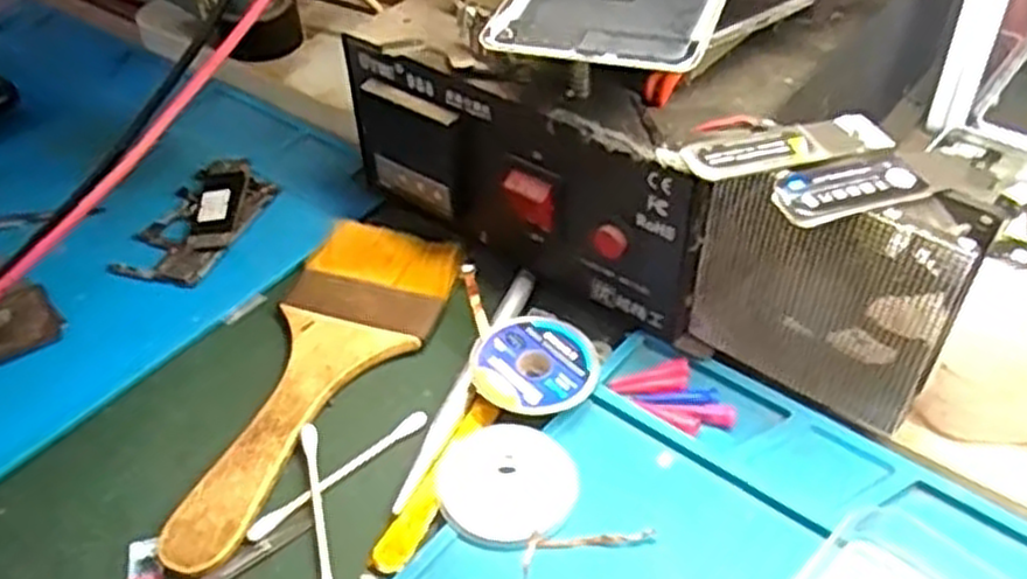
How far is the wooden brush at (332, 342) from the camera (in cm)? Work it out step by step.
Edge pixels: (408, 233), (185, 576)
True span parallel to the image plane ≈ 15.1 cm
Apparent span = √((408 − 185)² + (576 − 233)²) = 409 px
Focal length ≈ 890 px
Depth = focal length × true span / apparent span = 890 × 15.1 / 409 = 32.9 cm
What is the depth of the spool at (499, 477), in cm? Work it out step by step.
Edge pixels: (436, 484), (579, 484)
True span parallel to the image plane ≈ 4.7 cm
Apparent span = 579 − 436 = 143 px
Depth = focal length × true span / apparent span = 890 × 4.7 / 143 = 29.3 cm
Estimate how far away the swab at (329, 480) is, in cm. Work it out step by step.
Edge pixels: (246, 538), (426, 414)
True span parallel to the image plane ≈ 7.4 cm
Apparent span = √((426 − 246)² + (538 − 414)²) = 219 px
Depth = focal length × true span / apparent span = 890 × 7.4 / 219 = 30.1 cm
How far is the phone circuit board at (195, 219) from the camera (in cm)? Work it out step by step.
Edge pixels: (246, 159), (138, 280)
True span parallel to the image plane ≈ 7.3 cm
Apparent span = √((246 − 138)² + (280 − 159)²) = 162 px
Depth = focal length × true span / apparent span = 890 × 7.3 / 162 = 40.1 cm
